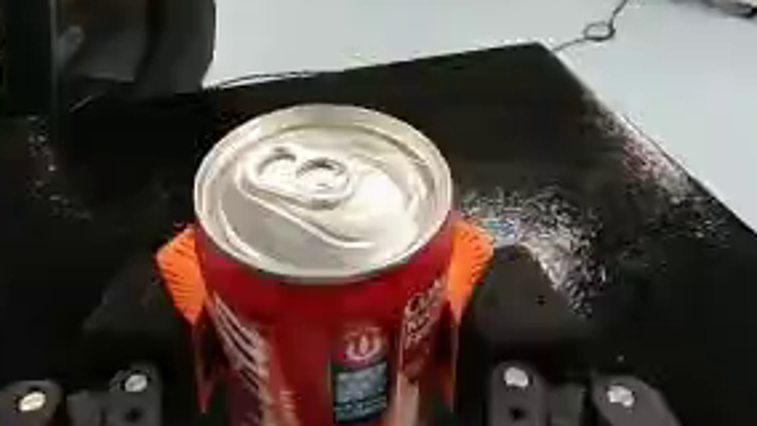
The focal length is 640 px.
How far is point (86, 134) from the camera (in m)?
0.45
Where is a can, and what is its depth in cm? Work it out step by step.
Location: (321, 201)
Endpoints: (209, 316), (438, 316)
Size in the image = 438 - 209 = 229 px
Physical size ≈ 5.0 cm
Distance = focal length · physical size / size in the image = 640 · 5.0 / 229 = 14.0 cm
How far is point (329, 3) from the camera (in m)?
2.57
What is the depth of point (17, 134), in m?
0.45
